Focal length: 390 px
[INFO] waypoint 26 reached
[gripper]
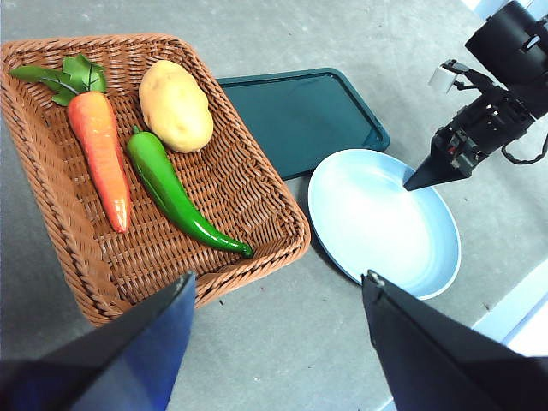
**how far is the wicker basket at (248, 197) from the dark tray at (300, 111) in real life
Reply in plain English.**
Just about 19.7 cm.

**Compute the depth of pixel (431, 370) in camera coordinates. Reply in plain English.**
8.4 cm from the camera.

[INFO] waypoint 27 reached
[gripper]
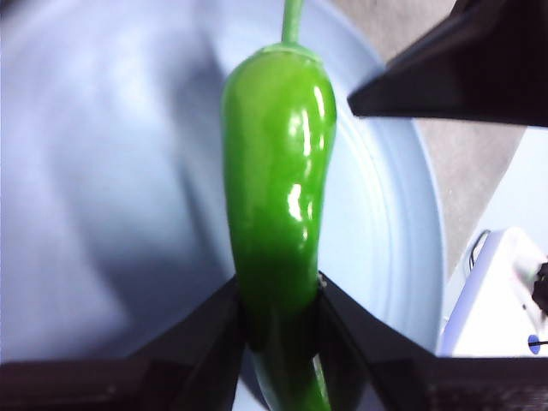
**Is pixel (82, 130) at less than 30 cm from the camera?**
Yes.

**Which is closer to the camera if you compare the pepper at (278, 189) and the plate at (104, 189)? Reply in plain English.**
That would be the pepper.

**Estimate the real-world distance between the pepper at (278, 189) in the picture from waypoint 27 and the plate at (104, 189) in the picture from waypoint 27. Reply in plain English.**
I'd say 7.6 cm.

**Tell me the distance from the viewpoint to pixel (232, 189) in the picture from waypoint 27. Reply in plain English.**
About 10.1 cm.

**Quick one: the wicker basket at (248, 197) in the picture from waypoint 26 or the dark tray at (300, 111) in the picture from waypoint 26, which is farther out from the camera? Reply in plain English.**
The dark tray is the farther one.

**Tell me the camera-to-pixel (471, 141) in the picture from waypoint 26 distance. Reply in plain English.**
Its depth is about 41.5 cm.

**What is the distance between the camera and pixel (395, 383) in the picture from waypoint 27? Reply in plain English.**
I'd estimate 6.4 cm.

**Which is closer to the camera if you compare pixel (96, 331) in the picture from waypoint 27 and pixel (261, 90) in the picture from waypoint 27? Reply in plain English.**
Pixel (261, 90) in the picture from waypoint 27.

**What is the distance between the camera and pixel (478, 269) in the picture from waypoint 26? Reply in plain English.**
49.4 cm.

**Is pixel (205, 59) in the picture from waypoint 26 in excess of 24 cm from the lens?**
Yes.

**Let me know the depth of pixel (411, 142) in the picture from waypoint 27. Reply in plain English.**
Approximately 21.0 cm.

